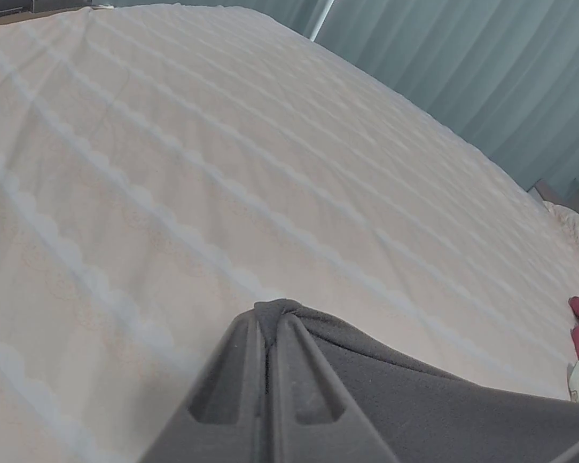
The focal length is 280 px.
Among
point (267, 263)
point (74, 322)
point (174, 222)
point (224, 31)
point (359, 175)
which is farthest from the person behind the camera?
point (224, 31)

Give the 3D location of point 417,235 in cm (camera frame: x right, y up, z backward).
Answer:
(17.5, -1.0, -36.5)

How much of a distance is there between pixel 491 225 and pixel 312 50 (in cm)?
69.6

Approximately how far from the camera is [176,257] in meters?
0.201

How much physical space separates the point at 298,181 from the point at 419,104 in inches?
45.98

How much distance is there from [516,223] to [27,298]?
0.895 meters

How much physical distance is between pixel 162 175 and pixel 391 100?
76.9 centimetres

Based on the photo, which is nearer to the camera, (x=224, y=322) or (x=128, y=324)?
(x=128, y=324)

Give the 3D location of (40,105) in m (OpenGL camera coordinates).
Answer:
(-0.264, 0.121, -0.202)

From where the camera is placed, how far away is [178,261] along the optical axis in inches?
7.86

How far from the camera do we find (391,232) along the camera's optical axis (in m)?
0.340

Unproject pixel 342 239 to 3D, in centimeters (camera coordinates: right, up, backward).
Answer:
(5.6, -0.9, -29.5)

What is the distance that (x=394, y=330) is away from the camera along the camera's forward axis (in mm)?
253

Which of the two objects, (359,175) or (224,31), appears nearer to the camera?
(359,175)

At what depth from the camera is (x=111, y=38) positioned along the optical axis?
1.087ft

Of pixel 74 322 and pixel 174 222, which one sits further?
pixel 174 222

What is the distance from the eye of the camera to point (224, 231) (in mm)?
235

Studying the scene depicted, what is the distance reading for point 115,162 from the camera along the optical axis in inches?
8.57

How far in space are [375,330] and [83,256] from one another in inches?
9.52

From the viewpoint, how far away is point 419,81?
3.580ft

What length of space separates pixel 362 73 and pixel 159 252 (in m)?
0.913

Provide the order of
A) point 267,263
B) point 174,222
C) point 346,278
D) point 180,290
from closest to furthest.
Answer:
point 180,290, point 174,222, point 267,263, point 346,278

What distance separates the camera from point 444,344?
0.883 ft
